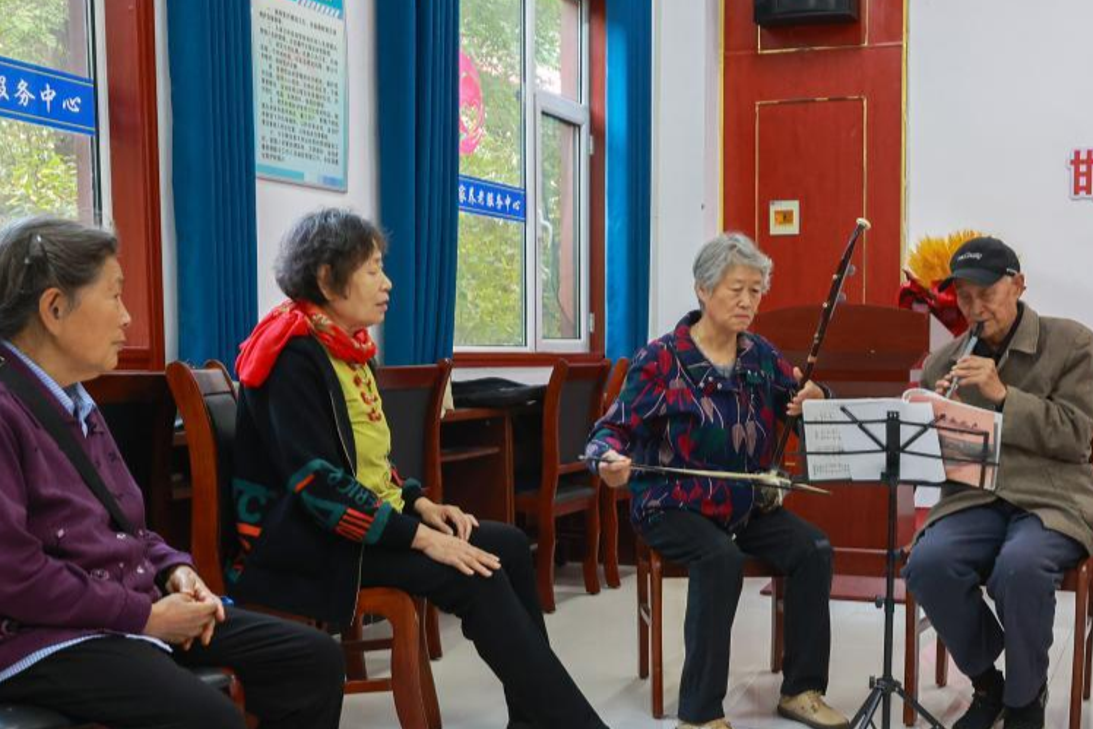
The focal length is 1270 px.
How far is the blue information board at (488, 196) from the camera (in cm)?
530.1
